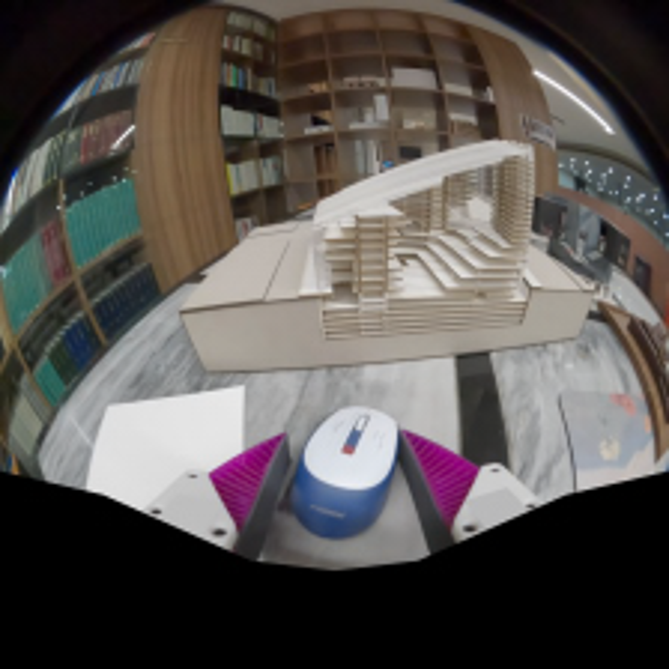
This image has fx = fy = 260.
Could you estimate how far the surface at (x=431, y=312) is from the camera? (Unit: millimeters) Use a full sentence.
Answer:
The camera sees the surface at (x=431, y=312) at a depth of 245 mm.
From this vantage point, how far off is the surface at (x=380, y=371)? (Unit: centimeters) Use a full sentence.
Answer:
The surface at (x=380, y=371) sits 27.1 cm from the camera.
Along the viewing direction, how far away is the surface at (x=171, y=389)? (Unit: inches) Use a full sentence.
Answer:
In camera coordinates, the surface at (x=171, y=389) has a depth of 10.4 in.
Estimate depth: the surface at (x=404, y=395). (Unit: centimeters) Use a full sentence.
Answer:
The camera is separated from the surface at (x=404, y=395) by 24.2 cm.
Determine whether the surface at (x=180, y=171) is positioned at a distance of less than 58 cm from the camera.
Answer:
no
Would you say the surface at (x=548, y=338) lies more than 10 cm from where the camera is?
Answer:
yes
